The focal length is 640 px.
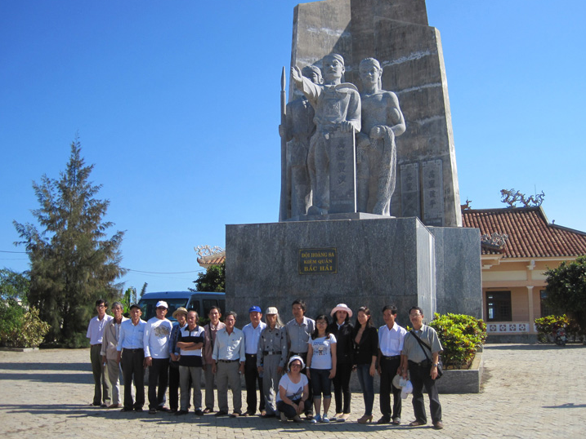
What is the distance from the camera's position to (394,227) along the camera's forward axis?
965 cm

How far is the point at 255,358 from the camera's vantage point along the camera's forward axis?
309 inches

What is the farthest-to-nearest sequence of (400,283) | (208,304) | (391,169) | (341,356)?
(208,304) → (391,169) → (400,283) → (341,356)

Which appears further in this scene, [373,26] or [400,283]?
[373,26]

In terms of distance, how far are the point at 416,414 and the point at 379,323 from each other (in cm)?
250

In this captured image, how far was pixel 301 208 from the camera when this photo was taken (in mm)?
12064

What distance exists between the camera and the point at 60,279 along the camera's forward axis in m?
25.8

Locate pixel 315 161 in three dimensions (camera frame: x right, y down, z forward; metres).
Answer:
(0.39, -1.02, 11.31)

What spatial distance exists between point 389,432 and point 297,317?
1657mm

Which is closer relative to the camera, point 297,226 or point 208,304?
point 297,226

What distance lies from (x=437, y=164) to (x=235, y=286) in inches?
261

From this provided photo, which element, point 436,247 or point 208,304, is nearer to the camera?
point 436,247

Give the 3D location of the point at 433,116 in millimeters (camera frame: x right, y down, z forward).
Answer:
(3261, -2399, 14901)

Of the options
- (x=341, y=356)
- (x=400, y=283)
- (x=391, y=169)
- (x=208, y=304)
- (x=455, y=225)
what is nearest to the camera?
(x=341, y=356)

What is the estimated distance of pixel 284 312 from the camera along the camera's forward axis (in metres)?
9.75

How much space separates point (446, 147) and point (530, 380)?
5.94m

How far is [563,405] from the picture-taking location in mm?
8047

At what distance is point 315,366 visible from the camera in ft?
23.8

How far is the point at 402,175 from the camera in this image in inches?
588

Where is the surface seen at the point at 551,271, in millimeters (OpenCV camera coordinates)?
(8465, 1701, 21102)

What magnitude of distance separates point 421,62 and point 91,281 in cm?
1702

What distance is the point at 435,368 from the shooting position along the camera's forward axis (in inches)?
269

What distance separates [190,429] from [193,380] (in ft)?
3.58
